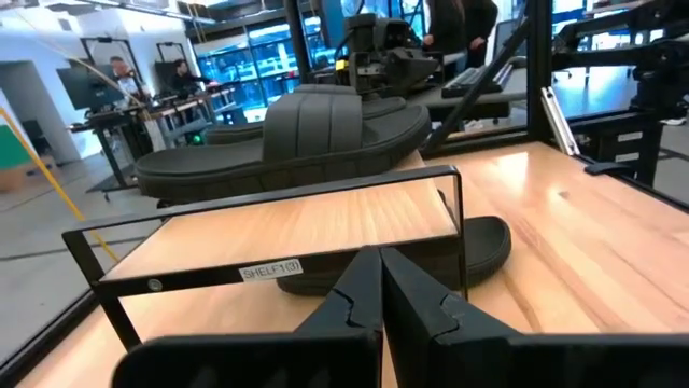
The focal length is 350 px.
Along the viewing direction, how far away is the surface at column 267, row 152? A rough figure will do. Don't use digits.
Thirty centimetres
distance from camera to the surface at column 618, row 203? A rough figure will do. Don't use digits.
Forty-three centimetres
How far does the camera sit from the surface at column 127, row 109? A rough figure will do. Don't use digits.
Three hundred ninety-three centimetres
